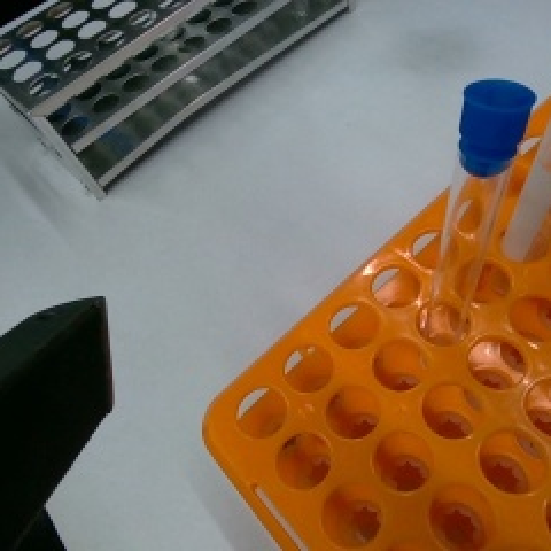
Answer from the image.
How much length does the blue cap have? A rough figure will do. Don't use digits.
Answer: two centimetres
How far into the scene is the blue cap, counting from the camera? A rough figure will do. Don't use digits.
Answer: eleven centimetres
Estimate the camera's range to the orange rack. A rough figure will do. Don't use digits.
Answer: sixteen centimetres
